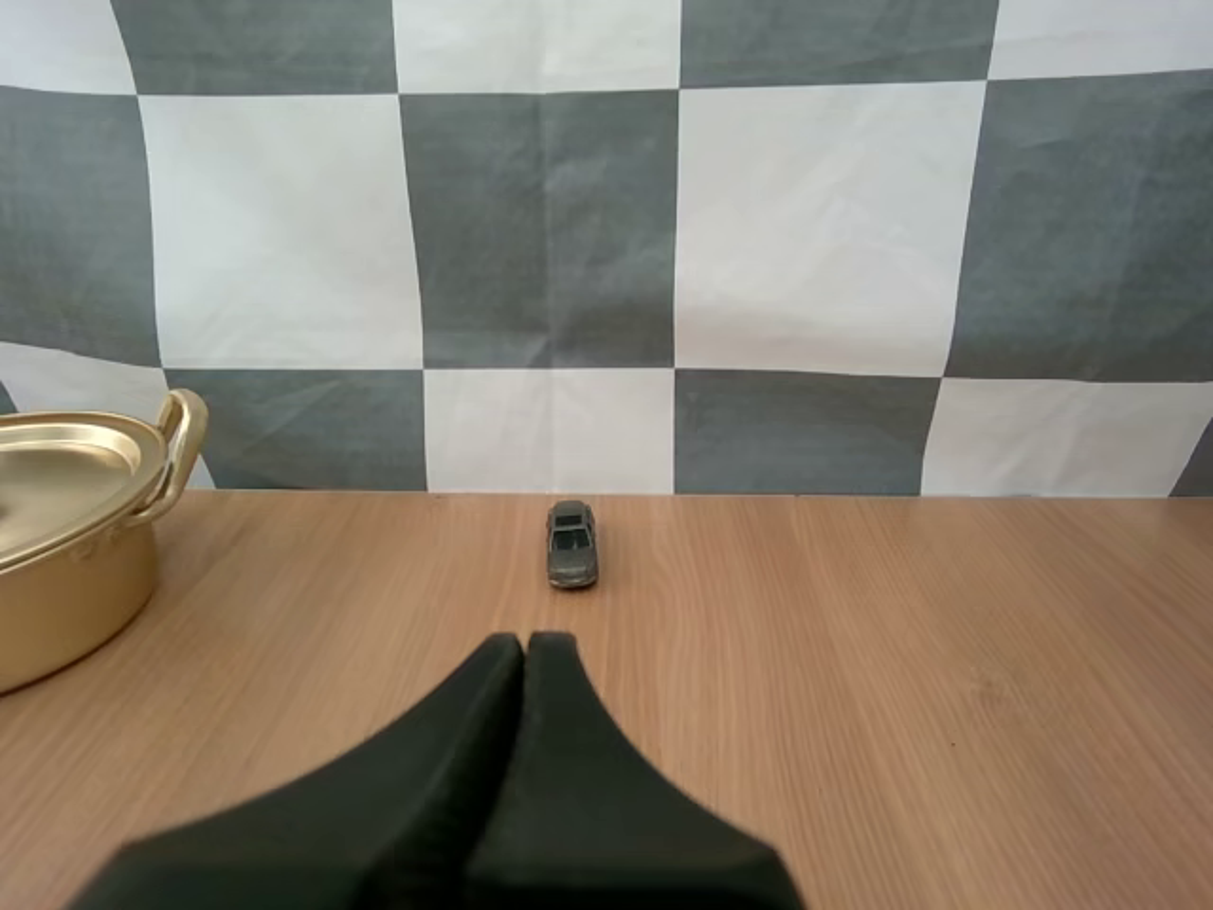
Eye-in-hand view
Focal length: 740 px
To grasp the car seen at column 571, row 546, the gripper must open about 25 mm.
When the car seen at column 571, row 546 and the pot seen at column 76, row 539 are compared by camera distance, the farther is the car.
